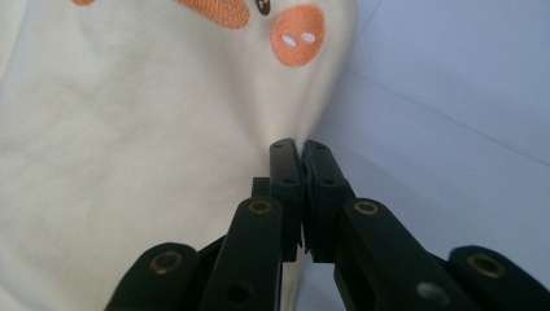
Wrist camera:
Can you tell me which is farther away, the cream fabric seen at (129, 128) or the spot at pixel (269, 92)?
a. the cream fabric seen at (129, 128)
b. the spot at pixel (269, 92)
a
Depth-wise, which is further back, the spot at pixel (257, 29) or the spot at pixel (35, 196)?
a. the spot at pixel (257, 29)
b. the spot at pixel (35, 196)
b
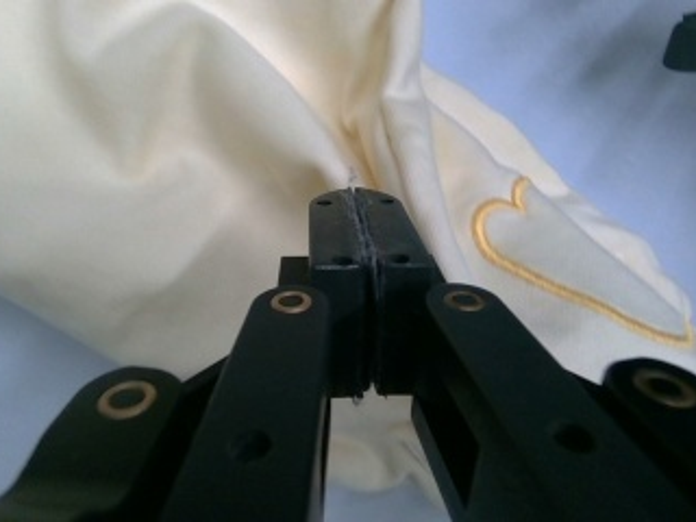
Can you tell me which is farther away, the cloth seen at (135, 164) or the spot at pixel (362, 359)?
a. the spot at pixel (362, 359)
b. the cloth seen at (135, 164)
b
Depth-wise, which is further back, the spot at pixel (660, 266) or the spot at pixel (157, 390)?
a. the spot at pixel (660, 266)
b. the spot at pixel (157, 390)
a
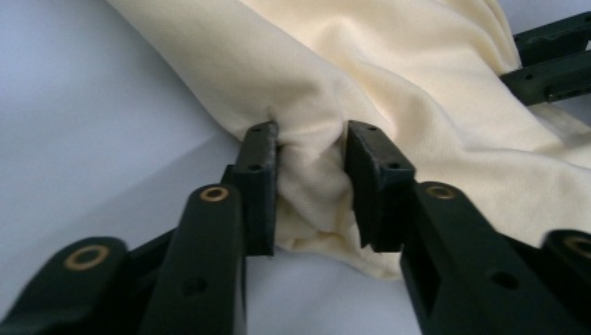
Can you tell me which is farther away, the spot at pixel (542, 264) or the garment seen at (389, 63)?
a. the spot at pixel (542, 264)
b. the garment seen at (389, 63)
b
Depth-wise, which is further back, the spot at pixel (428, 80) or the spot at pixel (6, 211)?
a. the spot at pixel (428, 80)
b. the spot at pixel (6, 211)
a
